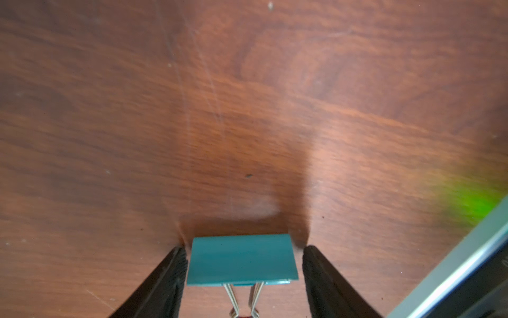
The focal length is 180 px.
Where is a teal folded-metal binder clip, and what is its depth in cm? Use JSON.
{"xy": [242, 260], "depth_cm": 8.2}
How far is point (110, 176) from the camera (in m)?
0.077
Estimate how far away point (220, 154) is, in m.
0.075
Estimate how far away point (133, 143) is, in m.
0.072
